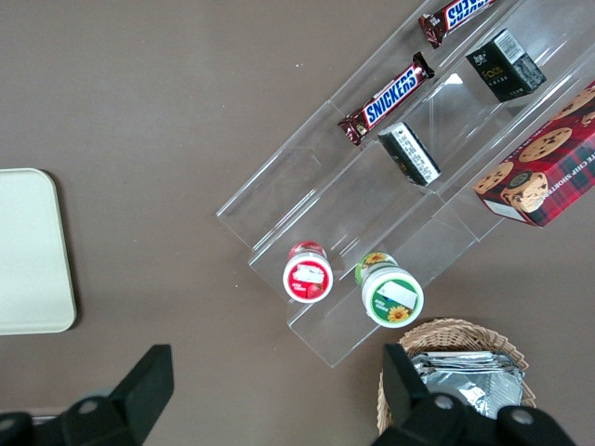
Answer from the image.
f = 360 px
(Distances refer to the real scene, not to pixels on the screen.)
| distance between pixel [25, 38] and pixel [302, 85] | 40.4 centimeters |
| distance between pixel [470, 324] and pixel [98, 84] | 66.8 centimeters |
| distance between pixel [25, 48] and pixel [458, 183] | 62.2 centimeters |
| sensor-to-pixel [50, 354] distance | 59.8 centimeters |
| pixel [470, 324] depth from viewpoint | 55.0 centimeters |
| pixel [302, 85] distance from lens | 52.0 centimeters |
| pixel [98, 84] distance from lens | 52.2 centimeters |
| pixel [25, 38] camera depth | 51.2 centimeters |
